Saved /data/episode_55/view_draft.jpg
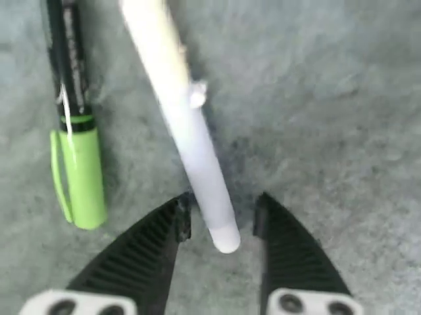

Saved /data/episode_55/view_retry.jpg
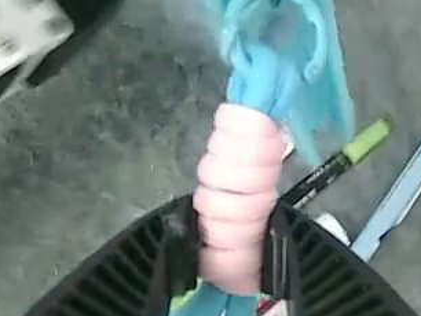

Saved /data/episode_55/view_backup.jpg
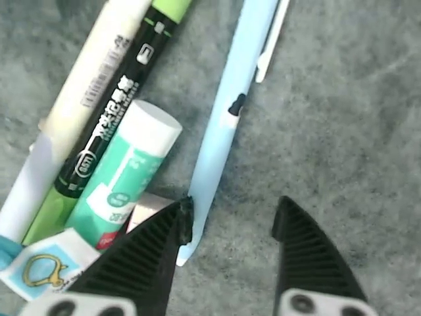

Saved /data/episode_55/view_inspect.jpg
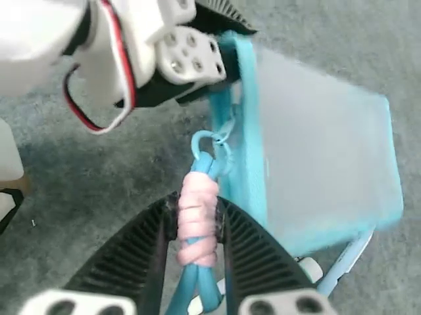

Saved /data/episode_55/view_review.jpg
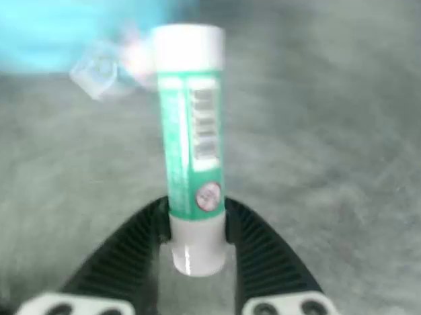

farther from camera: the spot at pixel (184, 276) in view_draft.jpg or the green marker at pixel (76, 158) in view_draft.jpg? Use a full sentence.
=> Looking at the spot at pixel (184, 276) in view_draft.jpg and the green marker at pixel (76, 158) in view_draft.jpg, the one further back is the spot at pixel (184, 276) in view_draft.jpg.
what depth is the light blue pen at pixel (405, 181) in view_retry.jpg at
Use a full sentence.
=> The scene depth at the light blue pen at pixel (405, 181) in view_retry.jpg is 304 mm.
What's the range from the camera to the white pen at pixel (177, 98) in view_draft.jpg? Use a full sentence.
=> The camera is separated from the white pen at pixel (177, 98) in view_draft.jpg by 97 mm.
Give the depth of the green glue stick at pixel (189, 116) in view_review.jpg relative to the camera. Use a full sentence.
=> Measured from the camera, the green glue stick at pixel (189, 116) in view_review.jpg is 101 mm away.
